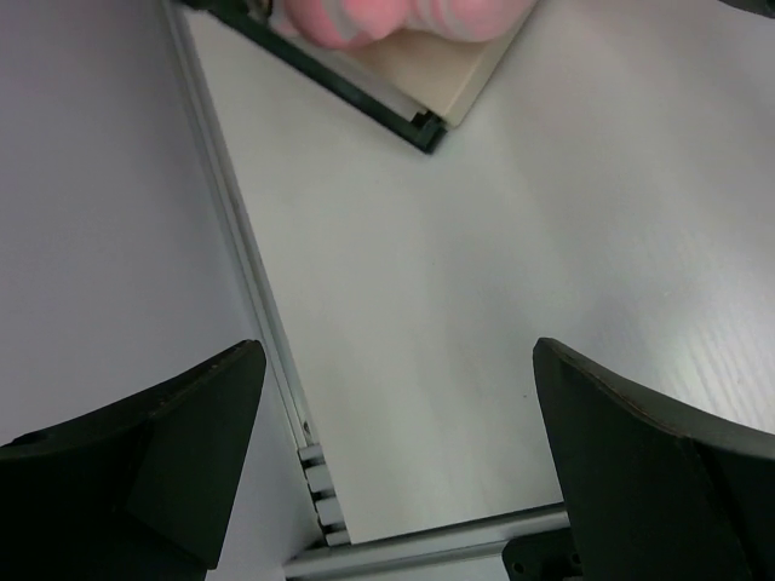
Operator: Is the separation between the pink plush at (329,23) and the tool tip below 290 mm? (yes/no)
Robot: yes
